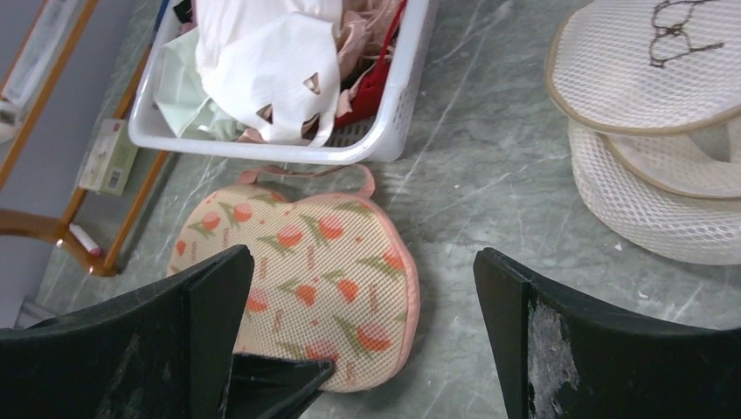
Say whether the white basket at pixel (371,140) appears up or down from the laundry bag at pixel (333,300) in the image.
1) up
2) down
1

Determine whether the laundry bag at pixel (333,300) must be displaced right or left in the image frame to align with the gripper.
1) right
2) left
1

